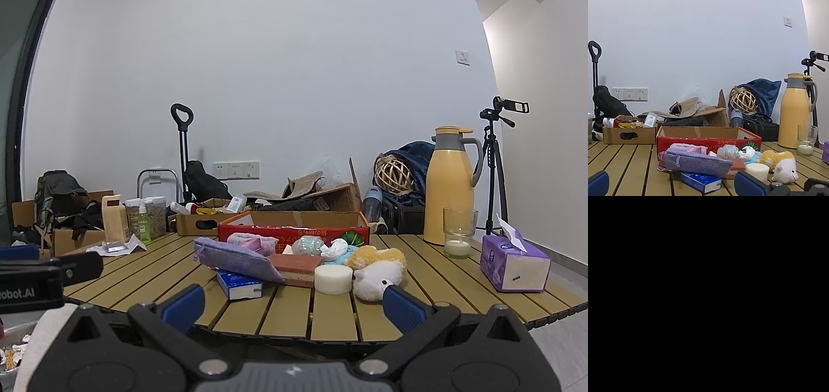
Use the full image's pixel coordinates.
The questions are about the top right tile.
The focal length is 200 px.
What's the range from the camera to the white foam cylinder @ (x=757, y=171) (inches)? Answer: Close to 17.2 in.
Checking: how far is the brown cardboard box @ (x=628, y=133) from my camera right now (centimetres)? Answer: Somewhere near 71.2 cm.
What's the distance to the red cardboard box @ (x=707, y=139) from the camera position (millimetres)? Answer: Roughly 569 mm from the viewpoint.
